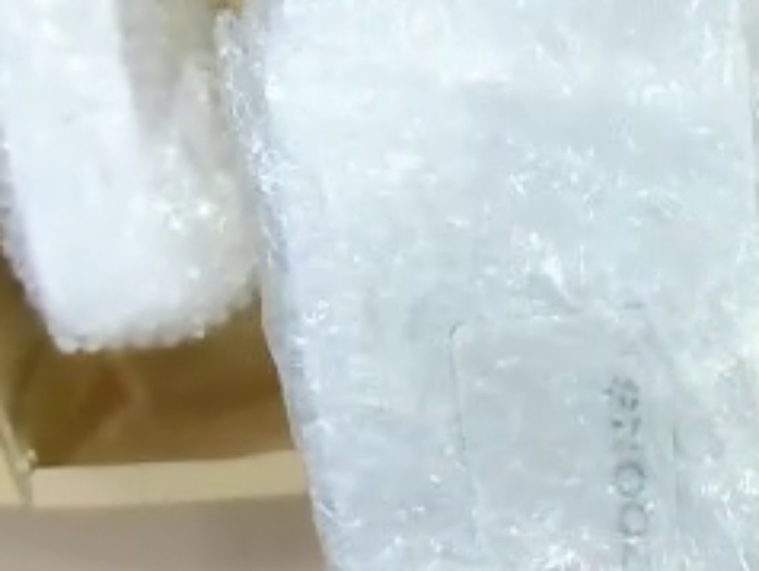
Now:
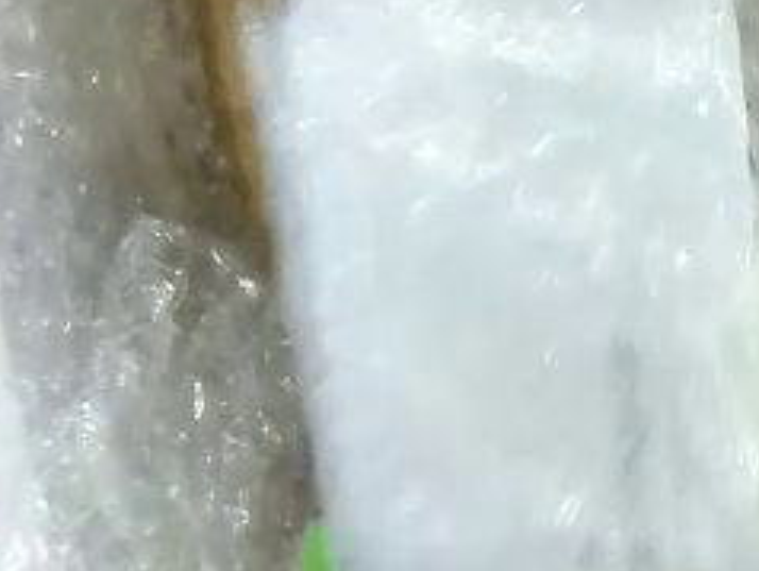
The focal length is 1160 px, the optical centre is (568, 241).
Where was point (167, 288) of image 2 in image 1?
[205, 84]
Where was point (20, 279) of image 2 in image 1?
[139, 70]
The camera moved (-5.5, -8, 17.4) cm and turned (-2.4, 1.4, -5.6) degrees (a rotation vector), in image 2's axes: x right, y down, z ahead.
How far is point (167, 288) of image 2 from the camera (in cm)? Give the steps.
In image 1: (205, 84)
Lens distortion: too large to triangulate
Depth: about 16.1 cm
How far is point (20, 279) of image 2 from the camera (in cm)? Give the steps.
In image 1: (139, 70)
Lens distortion: too large to triangulate
Depth: about 13.9 cm
